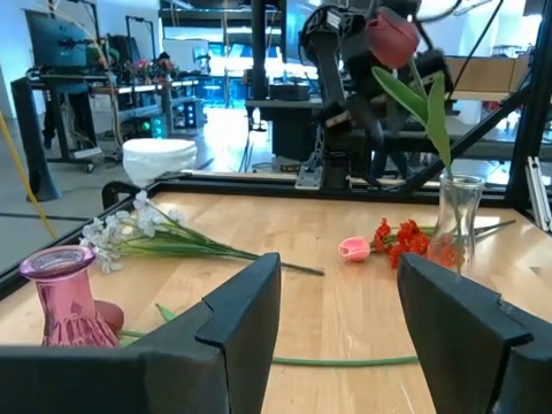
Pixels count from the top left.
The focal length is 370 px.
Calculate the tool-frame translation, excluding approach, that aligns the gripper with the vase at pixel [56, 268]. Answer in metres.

Left: 0.132 metres, down: 0.032 metres

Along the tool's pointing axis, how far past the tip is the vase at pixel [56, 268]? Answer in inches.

2.4 inches

